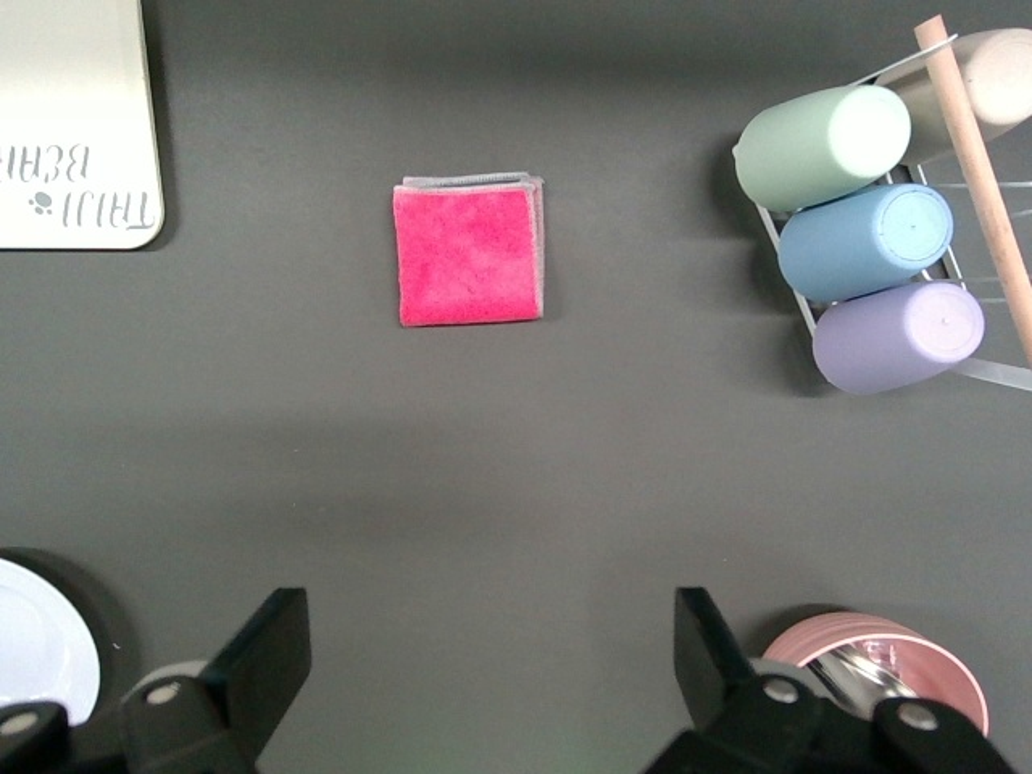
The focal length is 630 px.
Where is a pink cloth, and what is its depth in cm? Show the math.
Pixel: (471, 234)
Endpoints: (466, 178), (473, 323)
Span in pixels = sqrt((473 - 466)^2 + (323 - 178)^2) = 145 px
Actual span ≈ 11.9 cm
Depth = focal length * actual span / span in pixels = 630 * 11.9 / 145 = 51.7 cm
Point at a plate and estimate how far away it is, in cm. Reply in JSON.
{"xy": [49, 649], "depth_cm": 60.5}
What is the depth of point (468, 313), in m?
0.52
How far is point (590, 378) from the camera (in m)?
0.55
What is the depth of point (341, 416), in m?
0.56
